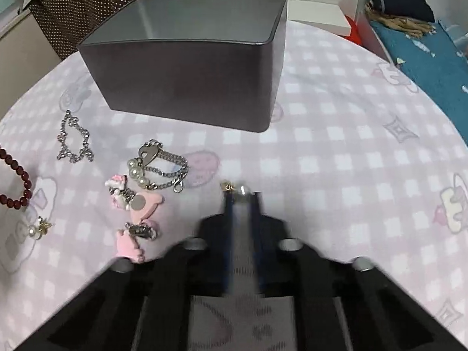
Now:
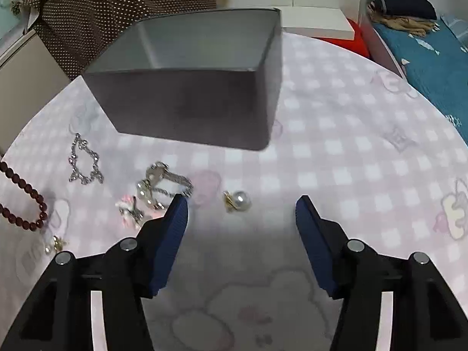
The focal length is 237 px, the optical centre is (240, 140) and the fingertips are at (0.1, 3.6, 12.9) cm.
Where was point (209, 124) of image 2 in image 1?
[207, 103]
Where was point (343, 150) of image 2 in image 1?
[345, 137]
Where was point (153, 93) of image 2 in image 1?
[151, 66]
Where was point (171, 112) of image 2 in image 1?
[168, 88]
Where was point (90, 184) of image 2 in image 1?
[79, 162]
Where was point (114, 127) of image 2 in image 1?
[107, 104]
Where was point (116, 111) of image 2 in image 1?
[110, 86]
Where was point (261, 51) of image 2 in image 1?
[269, 27]
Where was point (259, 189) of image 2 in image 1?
[259, 171]
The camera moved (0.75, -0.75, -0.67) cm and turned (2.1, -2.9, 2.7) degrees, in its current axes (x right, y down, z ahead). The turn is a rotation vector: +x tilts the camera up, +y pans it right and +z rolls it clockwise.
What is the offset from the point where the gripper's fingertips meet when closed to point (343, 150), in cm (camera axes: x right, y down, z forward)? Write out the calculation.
Same point in image 1: (345, 137)
Lens distortion: small
Corrected for the turn = (345, 137) rotated by (-2.1, 2.9, -2.7) degrees = (360, 140)
Disparity in x = 360 - 343 = 17 px
Pixels from centre = 360 - 240 = 120 px
Depth = (focal length * move right - pixels from centre * move ahead) / disparity = (237 * 0.75 - 120 * (-0.67)) / 17 = (177.75 - (-80.4)) / 17 = 258.15 / 17 = 15.2 cm
Right of the camera ~ 7.2 cm
Down from the camera ~ 0.7 cm
From the fingertips = (right, down, depth) - fingertips = (7.2, 0.7, 15.2) - (0.1, 3.6, 12.9) = (7.1, -2.9, 2.3) cm
Between the fingers? no
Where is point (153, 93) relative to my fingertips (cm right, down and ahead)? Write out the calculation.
Same point in image 1: (151, 66)
Lens distortion: too large to triangulate
Depth ~ 14.3 cm
Right of the camera ~ -5.5 cm
Down from the camera ~ -3.0 cm
From the fingertips = (right, down, depth) - fingertips = (-5.5, -3.0, 14.3) - (0.1, 3.6, 12.9) = (-5.6, -6.6, 1.4) cm
Between the fingers? no
